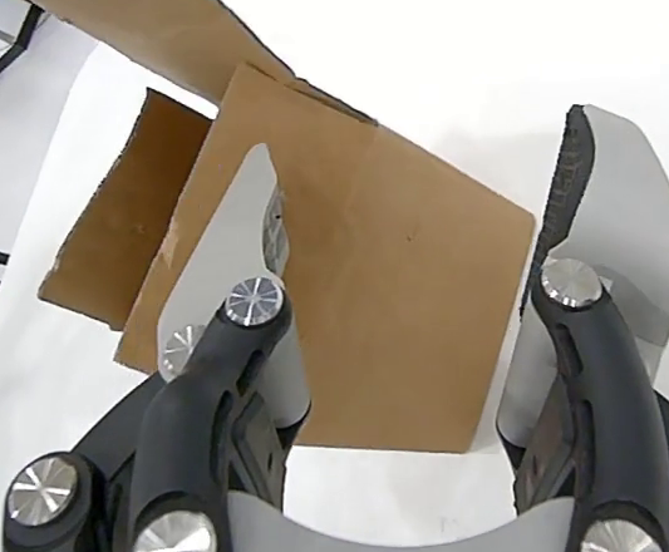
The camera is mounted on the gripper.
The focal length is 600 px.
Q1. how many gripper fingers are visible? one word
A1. Two

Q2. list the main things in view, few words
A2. cardboard box with flaps, gripper fingers, white surface

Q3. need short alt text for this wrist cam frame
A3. Open gripper over a brown cardboard box

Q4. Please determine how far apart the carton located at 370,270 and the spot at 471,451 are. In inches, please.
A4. approx 2.9in

